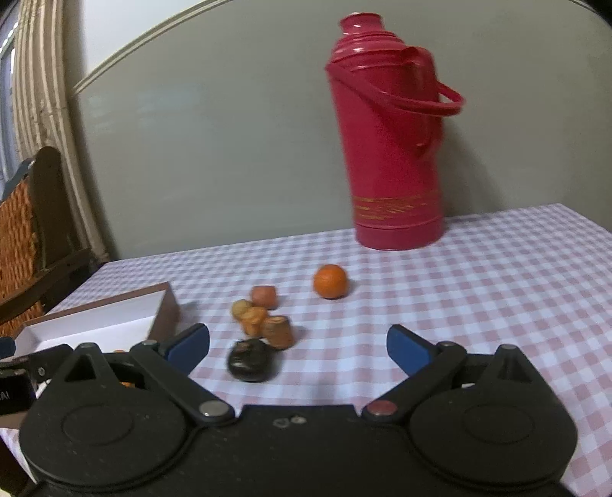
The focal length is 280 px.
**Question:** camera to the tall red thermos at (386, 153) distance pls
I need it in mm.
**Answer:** about 353 millimeters

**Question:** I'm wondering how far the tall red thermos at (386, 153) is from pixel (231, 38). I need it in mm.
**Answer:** about 409 millimeters

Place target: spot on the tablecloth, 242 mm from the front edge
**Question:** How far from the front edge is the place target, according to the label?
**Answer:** 242 mm

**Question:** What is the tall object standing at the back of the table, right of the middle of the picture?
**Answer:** a red thermos flask

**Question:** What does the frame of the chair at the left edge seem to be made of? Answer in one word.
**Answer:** wood

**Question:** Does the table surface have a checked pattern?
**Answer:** Yes, it is checked.

